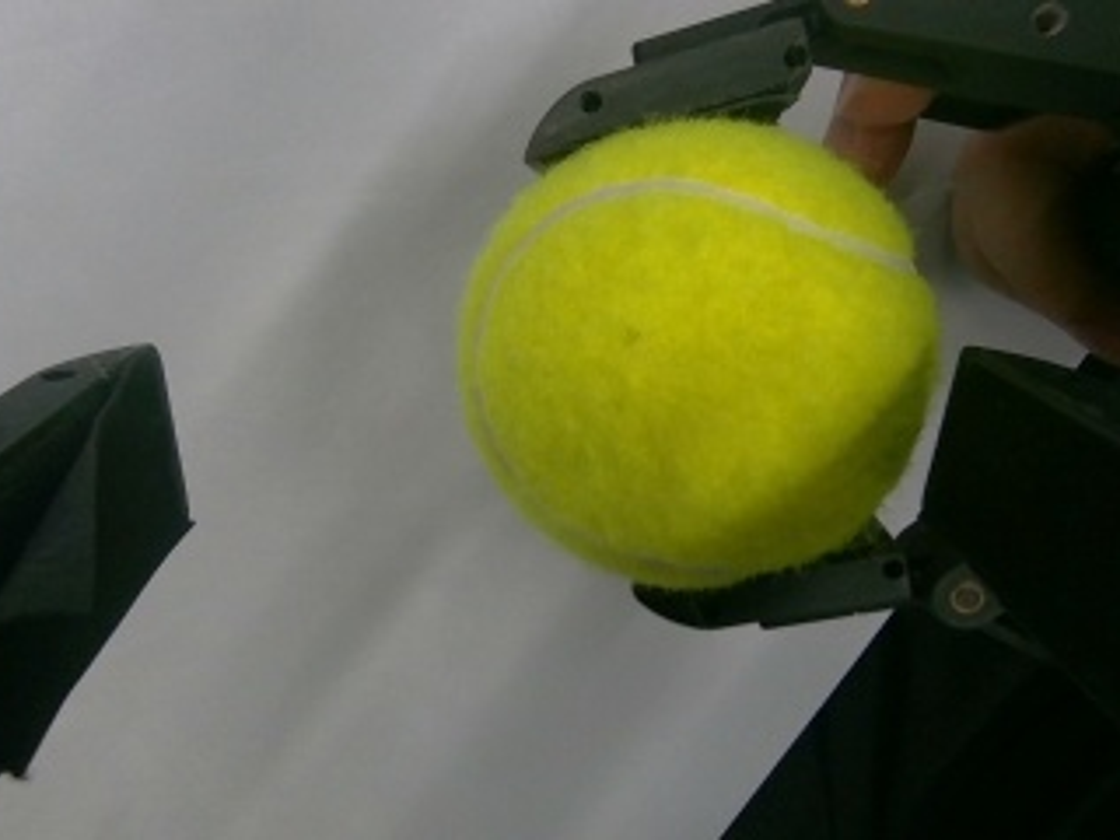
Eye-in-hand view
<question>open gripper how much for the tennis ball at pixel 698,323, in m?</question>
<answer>0.061m</answer>
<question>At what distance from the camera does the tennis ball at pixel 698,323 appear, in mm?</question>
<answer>89mm</answer>
